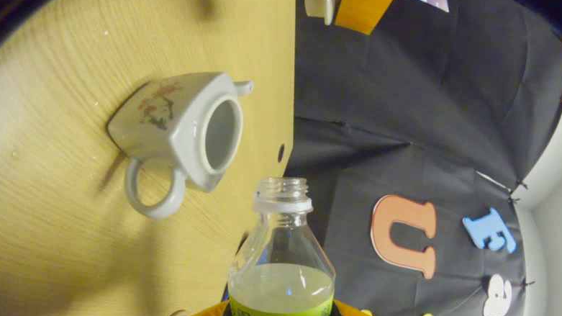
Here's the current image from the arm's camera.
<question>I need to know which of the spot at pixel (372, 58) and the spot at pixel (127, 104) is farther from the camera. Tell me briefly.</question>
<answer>The spot at pixel (372, 58).</answer>
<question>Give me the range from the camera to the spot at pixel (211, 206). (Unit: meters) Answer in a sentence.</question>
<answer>That's 0.351 m.</answer>
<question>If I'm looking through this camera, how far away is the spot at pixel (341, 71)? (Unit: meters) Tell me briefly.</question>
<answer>0.825 m or so.</answer>
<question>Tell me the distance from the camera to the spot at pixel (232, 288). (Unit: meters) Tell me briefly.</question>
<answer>0.097 m.</answer>
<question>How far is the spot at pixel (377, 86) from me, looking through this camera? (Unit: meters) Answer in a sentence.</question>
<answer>The spot at pixel (377, 86) sits about 0.804 m away.</answer>
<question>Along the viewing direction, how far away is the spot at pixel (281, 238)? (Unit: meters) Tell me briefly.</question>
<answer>Close to 0.105 m.</answer>
